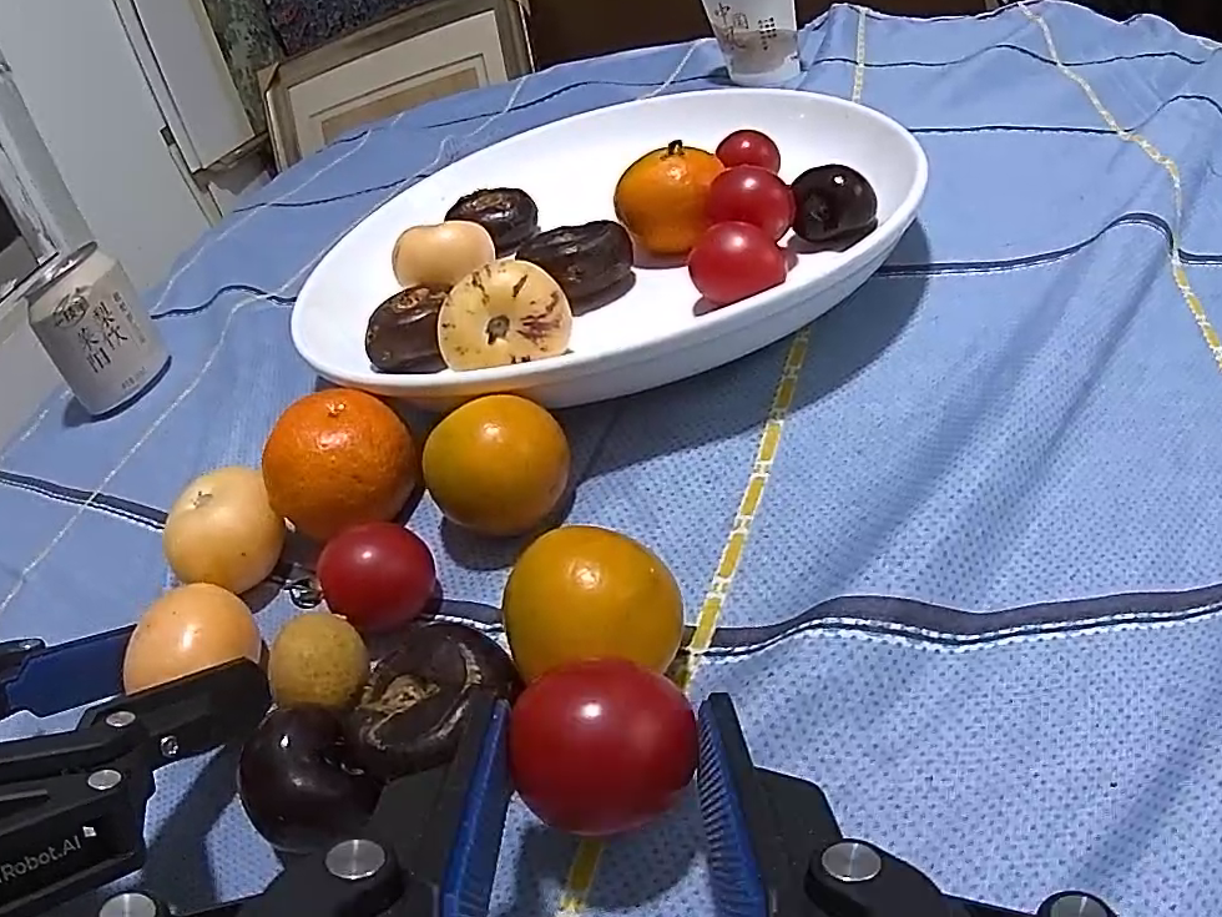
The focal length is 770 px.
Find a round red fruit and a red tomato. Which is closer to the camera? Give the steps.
Round red fruit: pixel (736, 260), depth ≈ 22.7 cm
Red tomato: pixel (604, 739), depth ≈ 11.0 cm
Depths: 11.0 < 22.7
Closer to the camera: red tomato
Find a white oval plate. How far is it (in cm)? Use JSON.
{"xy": [646, 338], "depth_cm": 19.2}
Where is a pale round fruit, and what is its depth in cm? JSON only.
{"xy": [223, 530], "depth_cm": 20.7}
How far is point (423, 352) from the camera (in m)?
0.259
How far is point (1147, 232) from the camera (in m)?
0.210
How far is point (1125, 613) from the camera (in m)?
0.138
